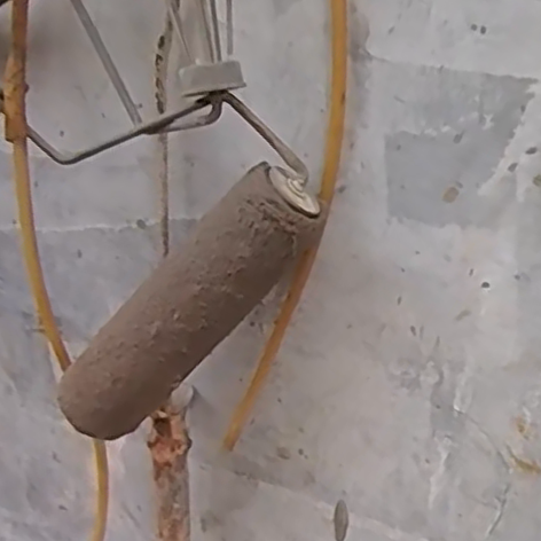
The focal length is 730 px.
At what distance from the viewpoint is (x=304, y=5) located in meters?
0.437

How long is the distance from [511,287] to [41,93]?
366mm

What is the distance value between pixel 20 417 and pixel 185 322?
0.348m

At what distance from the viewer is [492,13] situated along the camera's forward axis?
0.386 metres

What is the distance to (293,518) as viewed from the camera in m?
0.589

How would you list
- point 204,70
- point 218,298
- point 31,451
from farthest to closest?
point 31,451 > point 218,298 > point 204,70

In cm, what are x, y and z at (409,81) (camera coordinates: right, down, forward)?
(8.0, -10.7, 41.7)

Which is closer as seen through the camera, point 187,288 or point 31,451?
point 187,288

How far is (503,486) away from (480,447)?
0.032 m

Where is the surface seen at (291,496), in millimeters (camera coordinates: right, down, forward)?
(18, 183, 582)

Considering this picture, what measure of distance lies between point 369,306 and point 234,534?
27.1cm

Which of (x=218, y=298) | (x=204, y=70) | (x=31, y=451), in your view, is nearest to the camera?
(x=204, y=70)

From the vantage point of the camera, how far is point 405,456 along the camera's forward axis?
51.3 cm

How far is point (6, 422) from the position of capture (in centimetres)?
74.2

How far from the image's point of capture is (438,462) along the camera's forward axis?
49.8cm

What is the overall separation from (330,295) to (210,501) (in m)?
0.248

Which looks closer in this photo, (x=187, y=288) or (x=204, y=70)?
(x=204, y=70)

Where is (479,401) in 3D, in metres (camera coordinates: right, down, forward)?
(0.136, 0.086, 0.466)

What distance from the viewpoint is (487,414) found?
1.529ft

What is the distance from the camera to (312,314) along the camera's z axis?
50.6 centimetres

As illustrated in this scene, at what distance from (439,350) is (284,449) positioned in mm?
164

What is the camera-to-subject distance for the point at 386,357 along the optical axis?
0.490 meters
